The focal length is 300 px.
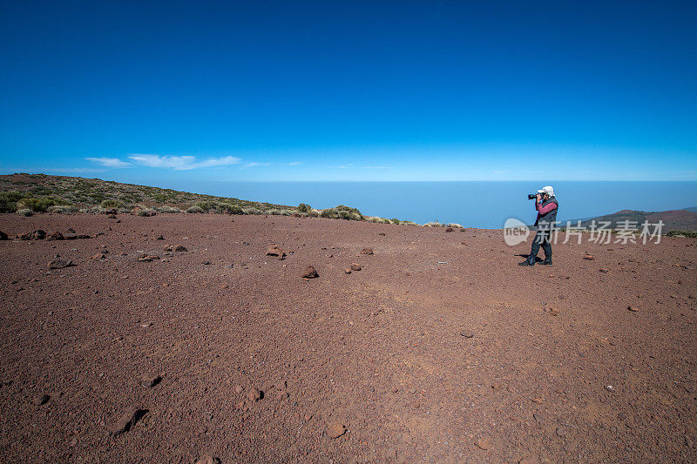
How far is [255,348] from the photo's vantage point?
3.59 m

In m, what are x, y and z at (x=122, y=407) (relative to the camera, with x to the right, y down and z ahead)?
(-2.02, 1.57, 2.64)

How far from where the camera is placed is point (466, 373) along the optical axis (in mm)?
3260

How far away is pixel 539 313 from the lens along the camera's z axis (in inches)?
186

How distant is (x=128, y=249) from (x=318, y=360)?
21.6 ft

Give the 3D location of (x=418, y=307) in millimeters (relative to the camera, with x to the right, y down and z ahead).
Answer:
(1151, 1244, 4844)

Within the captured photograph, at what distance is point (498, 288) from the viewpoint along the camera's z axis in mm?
5828

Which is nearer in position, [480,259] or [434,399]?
[434,399]

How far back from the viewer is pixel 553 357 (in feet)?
11.7

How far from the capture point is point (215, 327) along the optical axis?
13.0ft

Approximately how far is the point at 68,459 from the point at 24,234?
8523 millimetres

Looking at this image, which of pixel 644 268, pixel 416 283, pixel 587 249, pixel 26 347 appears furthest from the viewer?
pixel 587 249

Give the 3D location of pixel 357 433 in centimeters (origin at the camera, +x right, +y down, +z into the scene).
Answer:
(8, 177, 260)

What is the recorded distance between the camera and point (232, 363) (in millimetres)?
3299

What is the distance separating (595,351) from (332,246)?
6601 mm

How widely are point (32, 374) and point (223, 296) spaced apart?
2.31m

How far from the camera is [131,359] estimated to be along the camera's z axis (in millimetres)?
3238

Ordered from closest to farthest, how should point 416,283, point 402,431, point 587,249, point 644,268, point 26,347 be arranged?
point 402,431
point 26,347
point 416,283
point 644,268
point 587,249

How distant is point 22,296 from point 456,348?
20.7ft

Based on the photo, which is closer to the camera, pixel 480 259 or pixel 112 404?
pixel 112 404

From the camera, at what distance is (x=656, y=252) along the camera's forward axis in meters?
8.96

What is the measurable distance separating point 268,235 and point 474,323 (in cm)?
775

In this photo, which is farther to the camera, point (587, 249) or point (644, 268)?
point (587, 249)
